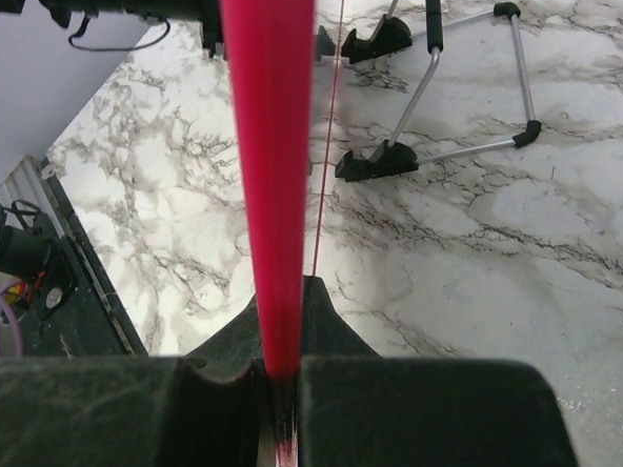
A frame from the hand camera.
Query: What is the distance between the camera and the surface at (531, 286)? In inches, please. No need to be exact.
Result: It's roughly 11 in from the lens.
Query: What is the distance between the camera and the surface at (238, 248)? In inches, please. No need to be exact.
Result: It's roughly 17 in from the lens.
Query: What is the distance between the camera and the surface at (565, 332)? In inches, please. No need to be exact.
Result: It's roughly 11 in from the lens.
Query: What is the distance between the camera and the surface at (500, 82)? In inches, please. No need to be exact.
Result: It's roughly 14 in from the lens.
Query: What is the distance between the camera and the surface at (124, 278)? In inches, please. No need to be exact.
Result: It's roughly 20 in from the lens.
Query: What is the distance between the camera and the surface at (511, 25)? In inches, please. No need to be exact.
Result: It's roughly 15 in from the lens.
